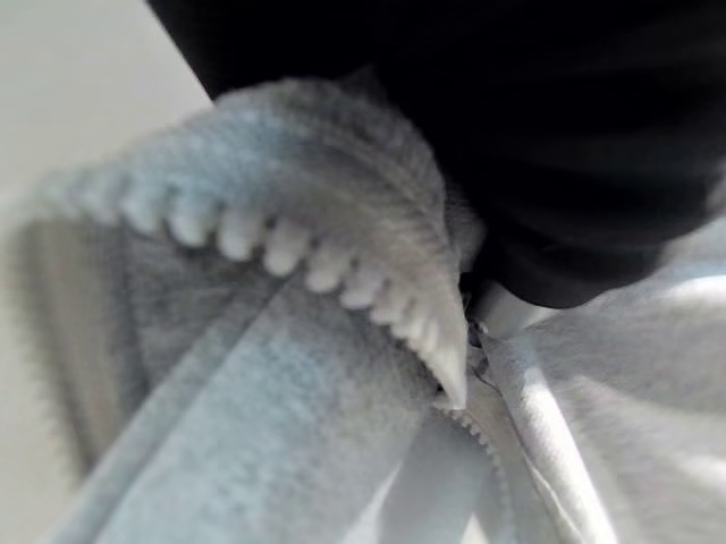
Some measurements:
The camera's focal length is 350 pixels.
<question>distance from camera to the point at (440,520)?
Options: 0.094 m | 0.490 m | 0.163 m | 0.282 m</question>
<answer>0.094 m</answer>
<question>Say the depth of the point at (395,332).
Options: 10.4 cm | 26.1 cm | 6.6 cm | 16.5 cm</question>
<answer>6.6 cm</answer>
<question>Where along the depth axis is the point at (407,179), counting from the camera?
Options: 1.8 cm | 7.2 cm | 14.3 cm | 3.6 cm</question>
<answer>7.2 cm</answer>
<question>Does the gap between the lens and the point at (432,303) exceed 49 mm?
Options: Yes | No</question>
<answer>Yes</answer>
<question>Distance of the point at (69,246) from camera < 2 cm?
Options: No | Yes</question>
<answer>No</answer>
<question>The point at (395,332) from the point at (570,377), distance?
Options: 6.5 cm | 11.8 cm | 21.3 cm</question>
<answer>6.5 cm</answer>
